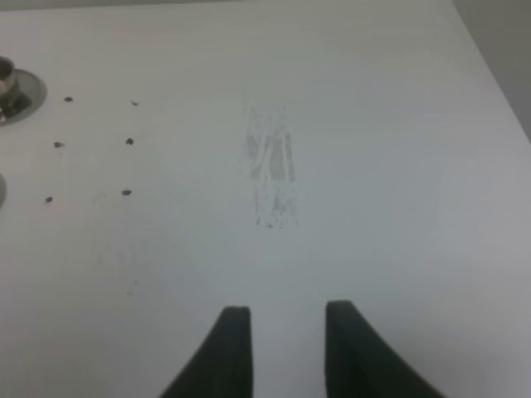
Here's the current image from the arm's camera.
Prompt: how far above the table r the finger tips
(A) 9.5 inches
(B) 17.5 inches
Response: A

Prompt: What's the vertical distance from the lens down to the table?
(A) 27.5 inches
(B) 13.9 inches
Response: B

